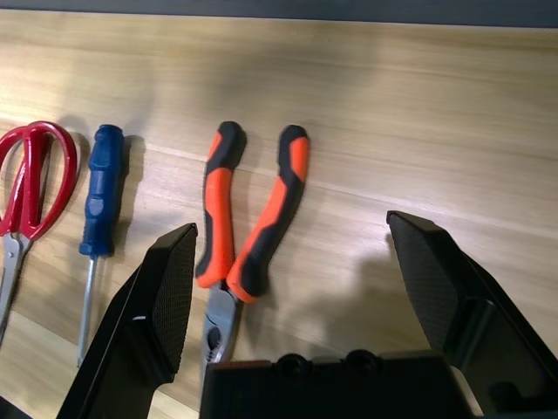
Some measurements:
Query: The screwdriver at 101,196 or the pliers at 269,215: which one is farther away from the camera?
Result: screwdriver
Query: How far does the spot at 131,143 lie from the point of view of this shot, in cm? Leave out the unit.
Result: 22.7
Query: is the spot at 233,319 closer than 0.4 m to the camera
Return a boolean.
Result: True
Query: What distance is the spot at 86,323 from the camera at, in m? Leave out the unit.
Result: 0.207
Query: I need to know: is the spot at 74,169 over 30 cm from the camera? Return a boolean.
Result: False
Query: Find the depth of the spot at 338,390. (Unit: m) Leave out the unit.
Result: 0.061
